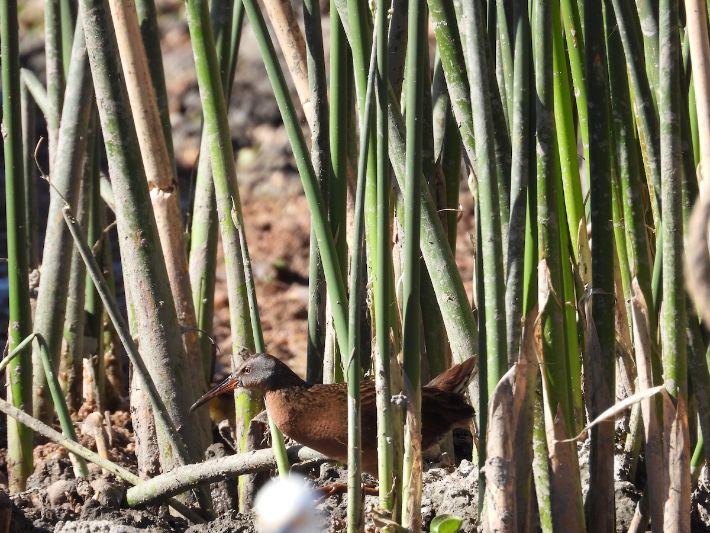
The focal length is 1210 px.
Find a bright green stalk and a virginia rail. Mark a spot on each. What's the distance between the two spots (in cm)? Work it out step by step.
Bright green stalk: at (571, 205), depth ≈ 83.9 cm
Virginia rail: at (331, 406), depth ≈ 98.2 cm
Offset in the image plane ≈ 23.0 cm
Depth offset = 98.2 − 83.9 = 14.3 cm
Distance = √(offset in the image plane² + depth offset²) = √(23.0² + 14.3²) = 27.1 cm
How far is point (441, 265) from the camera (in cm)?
82.3
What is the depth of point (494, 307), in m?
0.718
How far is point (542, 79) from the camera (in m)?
0.727
